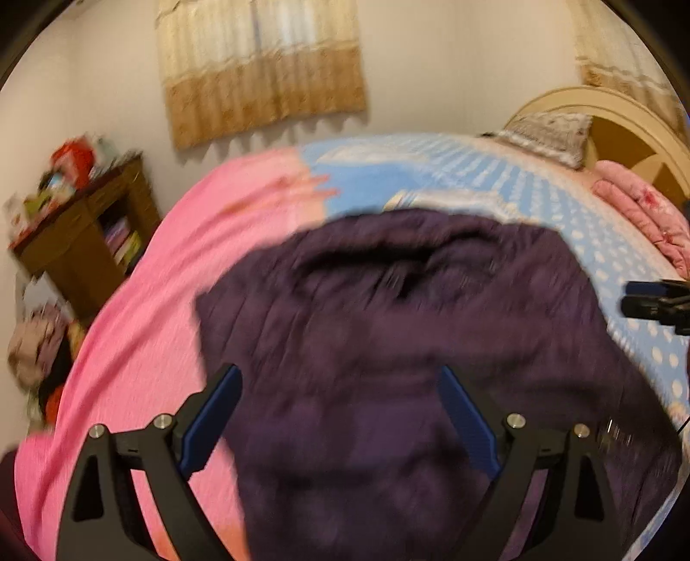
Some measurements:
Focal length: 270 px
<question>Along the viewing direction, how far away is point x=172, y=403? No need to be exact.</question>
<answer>21 centimetres or so.</answer>
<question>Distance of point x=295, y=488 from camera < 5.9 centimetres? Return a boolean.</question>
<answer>False</answer>
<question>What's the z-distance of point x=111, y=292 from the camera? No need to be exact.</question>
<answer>About 103 centimetres from the camera.</answer>
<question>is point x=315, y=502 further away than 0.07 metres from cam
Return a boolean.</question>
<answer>True</answer>
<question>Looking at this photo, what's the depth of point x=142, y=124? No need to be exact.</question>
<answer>Its depth is about 123 centimetres.</answer>
